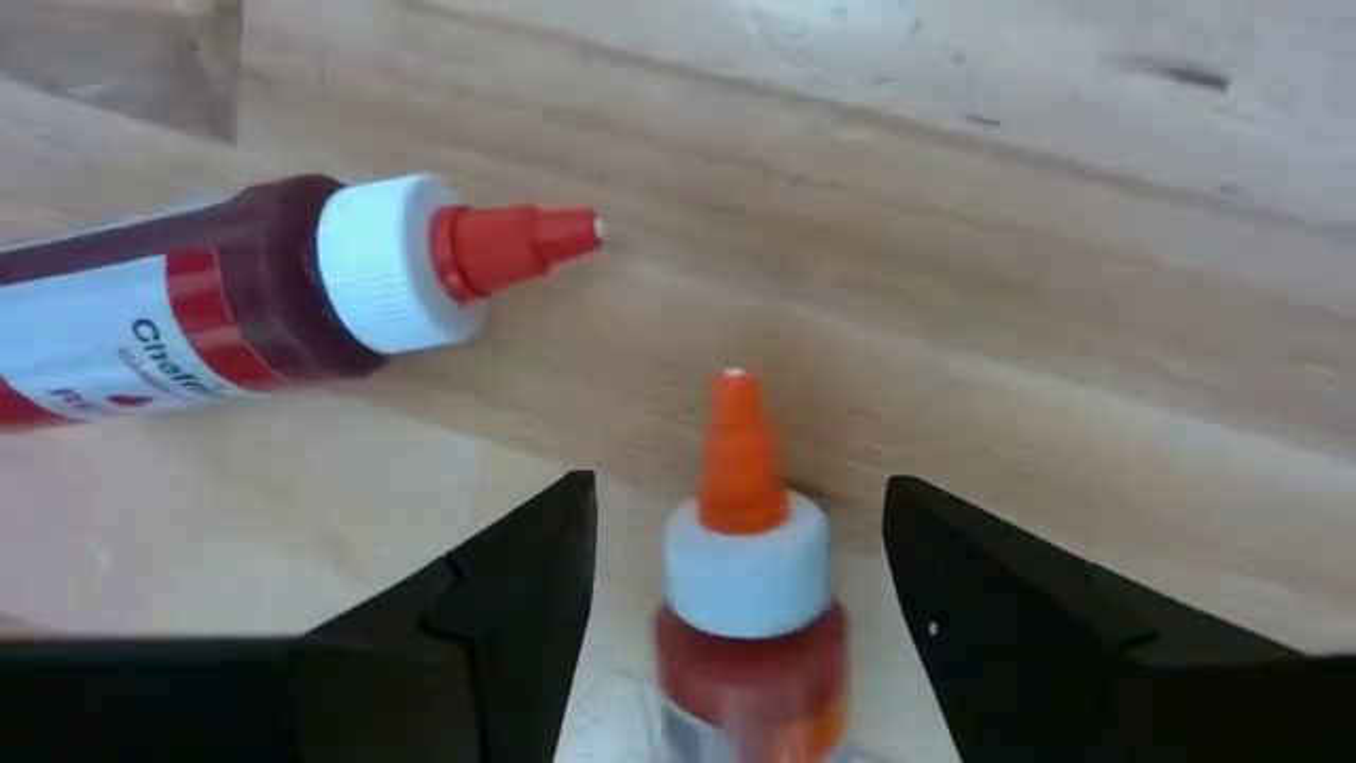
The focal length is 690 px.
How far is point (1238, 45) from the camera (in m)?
0.103
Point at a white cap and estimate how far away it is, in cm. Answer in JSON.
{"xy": [403, 316], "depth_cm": 10.5}
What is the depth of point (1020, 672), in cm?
7.0
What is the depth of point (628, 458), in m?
0.138
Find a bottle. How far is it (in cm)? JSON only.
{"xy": [251, 295], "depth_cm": 10.3}
